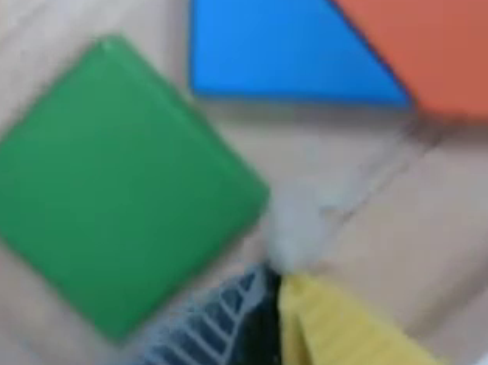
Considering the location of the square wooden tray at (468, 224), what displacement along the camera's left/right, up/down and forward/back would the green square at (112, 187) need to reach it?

right by 58 mm, down by 7 mm, forward by 9 mm

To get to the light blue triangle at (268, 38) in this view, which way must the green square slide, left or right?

right

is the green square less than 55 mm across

yes

